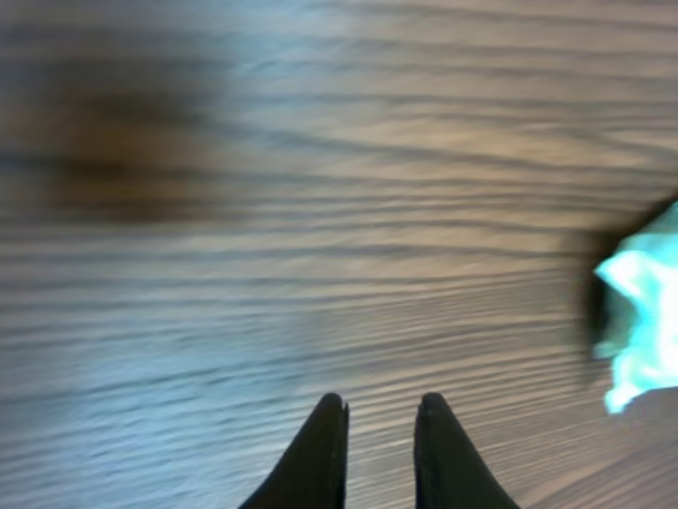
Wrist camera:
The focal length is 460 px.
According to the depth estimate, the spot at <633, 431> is 9 inches from the camera.
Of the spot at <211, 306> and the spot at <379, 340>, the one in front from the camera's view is the spot at <211, 306>.
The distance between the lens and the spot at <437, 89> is 5 inches.
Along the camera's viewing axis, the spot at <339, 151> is 5 inches out.
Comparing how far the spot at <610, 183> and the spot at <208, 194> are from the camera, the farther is the spot at <610, 183>.
